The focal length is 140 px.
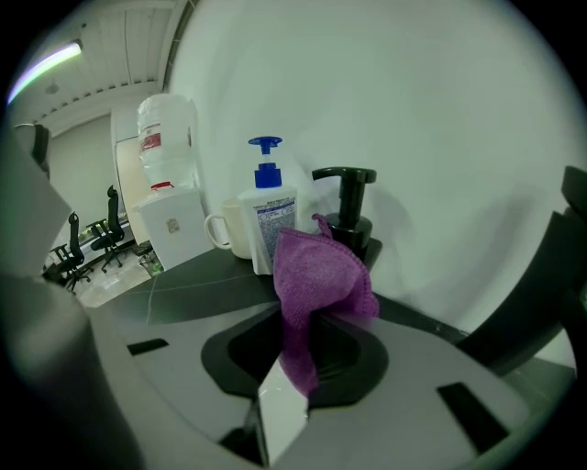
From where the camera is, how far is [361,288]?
0.296 feet

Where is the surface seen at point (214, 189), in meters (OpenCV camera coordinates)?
(-0.292, -0.164, 0.449)

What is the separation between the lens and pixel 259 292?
0.164m

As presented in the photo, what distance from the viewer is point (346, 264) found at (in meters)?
0.091

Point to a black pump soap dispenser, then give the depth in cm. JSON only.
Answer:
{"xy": [348, 207], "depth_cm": 10.3}

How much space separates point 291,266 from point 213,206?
55.9 cm

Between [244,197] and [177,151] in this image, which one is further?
[177,151]

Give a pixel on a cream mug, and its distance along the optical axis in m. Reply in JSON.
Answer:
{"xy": [229, 229], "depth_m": 0.199}

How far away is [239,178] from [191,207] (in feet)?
1.501

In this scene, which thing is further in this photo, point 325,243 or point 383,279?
point 383,279

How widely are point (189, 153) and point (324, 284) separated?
2.737 feet

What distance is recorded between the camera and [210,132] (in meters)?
0.333

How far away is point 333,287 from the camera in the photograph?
0.087 meters

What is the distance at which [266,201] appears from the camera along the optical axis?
14.4 cm

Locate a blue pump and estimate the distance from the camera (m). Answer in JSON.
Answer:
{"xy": [267, 176], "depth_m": 0.143}

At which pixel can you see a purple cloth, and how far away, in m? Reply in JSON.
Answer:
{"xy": [316, 280], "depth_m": 0.089}

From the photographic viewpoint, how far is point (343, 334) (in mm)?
61

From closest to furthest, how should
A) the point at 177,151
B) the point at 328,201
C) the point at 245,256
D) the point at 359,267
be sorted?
the point at 359,267, the point at 328,201, the point at 245,256, the point at 177,151

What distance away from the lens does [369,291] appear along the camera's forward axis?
92mm

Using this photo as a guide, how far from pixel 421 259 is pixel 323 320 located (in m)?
0.117

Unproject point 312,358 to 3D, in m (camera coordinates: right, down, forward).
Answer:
(0.014, 0.098, 0.087)
